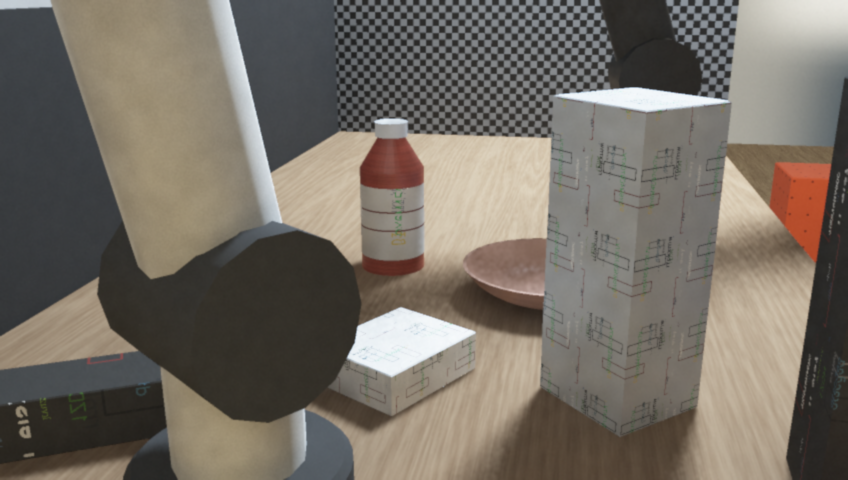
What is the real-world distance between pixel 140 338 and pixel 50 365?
0.173 metres

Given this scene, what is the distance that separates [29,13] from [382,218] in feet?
1.086

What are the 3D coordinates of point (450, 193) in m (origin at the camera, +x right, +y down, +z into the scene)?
(0.034, -0.060, 1.039)

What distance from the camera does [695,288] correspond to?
480mm

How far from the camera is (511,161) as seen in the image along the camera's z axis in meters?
1.226

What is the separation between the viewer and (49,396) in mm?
453

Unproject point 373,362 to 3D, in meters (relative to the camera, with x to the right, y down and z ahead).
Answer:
(-0.032, 0.078, 0.511)

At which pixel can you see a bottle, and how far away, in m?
[392, 203], 0.725 m

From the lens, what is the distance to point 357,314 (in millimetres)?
369

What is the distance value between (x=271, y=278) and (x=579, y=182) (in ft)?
0.704

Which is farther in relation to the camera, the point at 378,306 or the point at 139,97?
the point at 378,306

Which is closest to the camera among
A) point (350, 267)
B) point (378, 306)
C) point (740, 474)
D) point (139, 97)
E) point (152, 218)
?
point (139, 97)

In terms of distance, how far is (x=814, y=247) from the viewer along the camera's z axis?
274.8 cm

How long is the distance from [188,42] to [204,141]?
0.038m

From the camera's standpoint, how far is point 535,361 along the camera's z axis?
0.576 metres

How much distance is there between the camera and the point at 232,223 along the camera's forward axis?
32.9 centimetres

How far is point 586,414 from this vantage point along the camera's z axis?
1.645 feet
